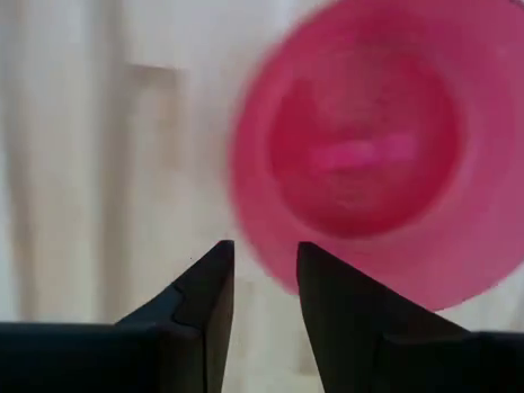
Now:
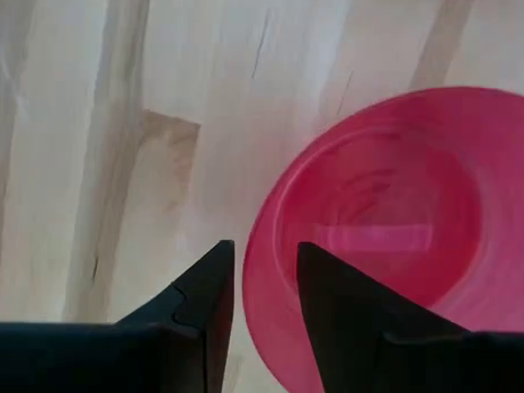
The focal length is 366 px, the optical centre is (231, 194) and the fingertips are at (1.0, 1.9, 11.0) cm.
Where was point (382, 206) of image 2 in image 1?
[362, 123]
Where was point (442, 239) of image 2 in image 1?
[425, 148]
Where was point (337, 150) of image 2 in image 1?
[306, 74]
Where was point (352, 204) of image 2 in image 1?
[332, 126]
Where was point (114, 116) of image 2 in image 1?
[108, 74]
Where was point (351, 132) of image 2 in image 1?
[312, 48]
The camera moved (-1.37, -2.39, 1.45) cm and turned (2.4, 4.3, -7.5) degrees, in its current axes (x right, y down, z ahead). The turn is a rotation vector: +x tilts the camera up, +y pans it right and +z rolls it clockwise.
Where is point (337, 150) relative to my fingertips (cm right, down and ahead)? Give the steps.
In image 1: (306, 74)
Lens distortion: small
Without the rotation = (306, 74) rotated by (-2.4, -4.3, 7.5) degrees = (291, 101)
Shift in y = 101 − 150 = -49 px
Pixels from centre = 101 − 194 = -93 px
Depth = (focal length × move down − pixels from centre × move ahead) ÷ shift = (366 × (-2.39) − (-93) × 1.45) ÷ (-49) = (-874.74 − (-134.85)) ÷ (-49) = -739.89 ÷ (-49) = 15.1 cm
Right of the camera = (x − centre x) × depth ÷ focal length = (337 − 231) × 15.1 ÷ 366 = 4.4 cm
Down from the camera = (y − centre y) × depth ÷ focal length = (150 − 194) × 15.1 ÷ 366 = -1.8 cm
From the fingertips = (right, down, depth) − fingertips = (4.4, -1.8, 15.1) − (1.0, 1.9, 11.0) = (3.4, -3.7, 4.1) cm
Between the fingers? no
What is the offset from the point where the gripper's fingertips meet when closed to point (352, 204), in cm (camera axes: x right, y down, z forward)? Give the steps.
In image 1: (332, 126)
Lens distortion: small
Without the rotation = (332, 126) rotated by (-2.4, -4.3, 7.5) degrees = (309, 154)
Shift in y = 154 − 204 = -50 px
Pixels from centre = 154 − 194 = -40 px
Depth = (focal length × move down − pixels from centre × move ahead) ÷ shift = (366 × (-2.39) − (-40) × 1.45) ÷ (-50) = (-874.74 − (-58)) ÷ (-50) = -816.74 ÷ (-50) = 16.3 cm
Right of the camera = (x − centre x) × depth ÷ focal length = (352 − 231) × 16.3 ÷ 366 = 5.4 cm
Down from the camera = (y − centre y) × depth ÷ focal length = (204 − 194) × 16.3 ÷ 366 = 0.4 cm
From the fingertips = (right, down, depth) − fingertips = (5.4, 0.4, 16.3) − (1.0, 1.9, 11.0) = (4.4, -1.5, 5.3) cm
Between the fingers? no
